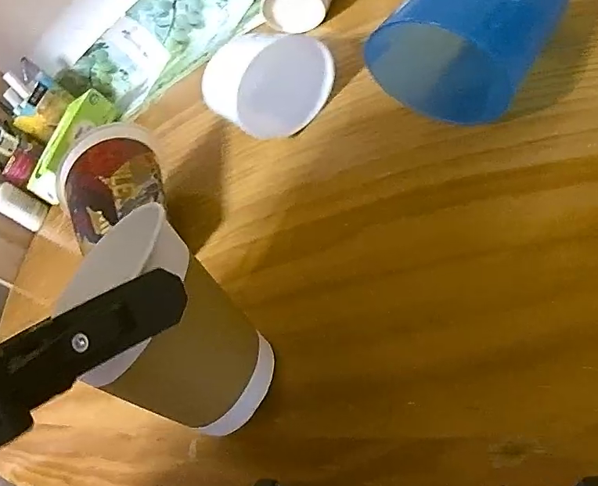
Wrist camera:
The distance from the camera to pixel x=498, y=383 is 14.1cm.
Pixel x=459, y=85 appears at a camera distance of 20.2cm.
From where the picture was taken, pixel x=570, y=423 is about 11.9cm away.
